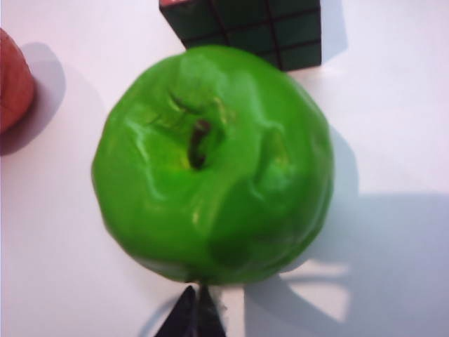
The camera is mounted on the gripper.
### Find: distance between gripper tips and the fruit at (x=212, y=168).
40 mm.

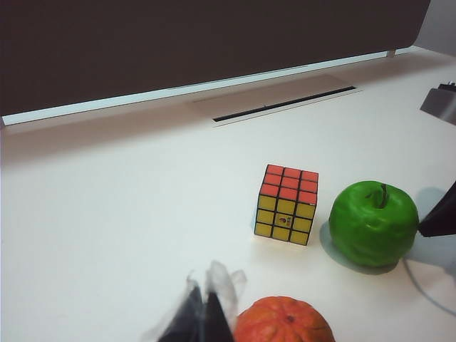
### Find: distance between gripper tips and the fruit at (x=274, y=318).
123 mm.

